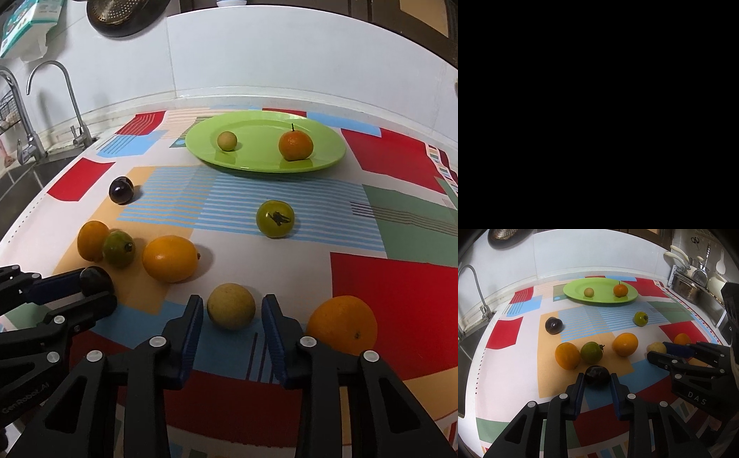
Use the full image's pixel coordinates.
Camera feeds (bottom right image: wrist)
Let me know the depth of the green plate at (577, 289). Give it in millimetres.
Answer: 283 millimetres
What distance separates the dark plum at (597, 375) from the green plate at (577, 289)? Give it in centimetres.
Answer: 27.6 centimetres
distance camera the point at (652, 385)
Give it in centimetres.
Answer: 12.4 centimetres
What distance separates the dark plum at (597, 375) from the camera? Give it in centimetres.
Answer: 10.6 centimetres
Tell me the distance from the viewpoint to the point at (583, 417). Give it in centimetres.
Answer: 9.9 centimetres
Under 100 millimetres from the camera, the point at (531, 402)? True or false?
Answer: true
